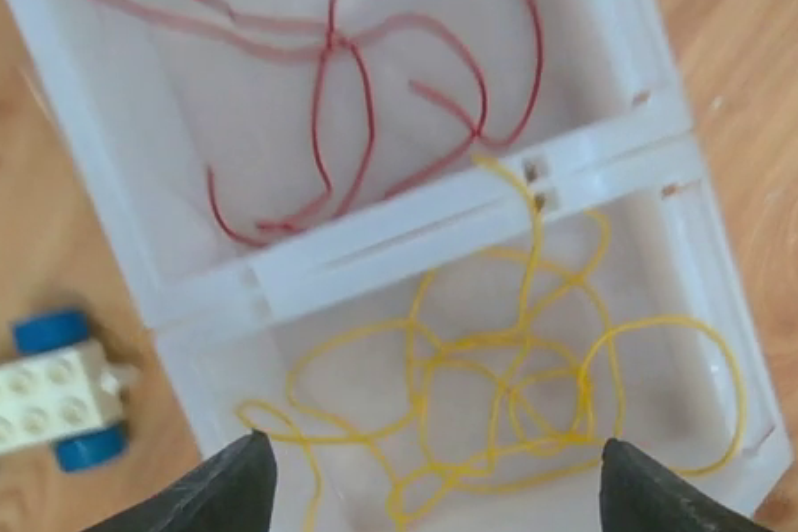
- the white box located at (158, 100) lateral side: left
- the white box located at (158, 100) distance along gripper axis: 6 in
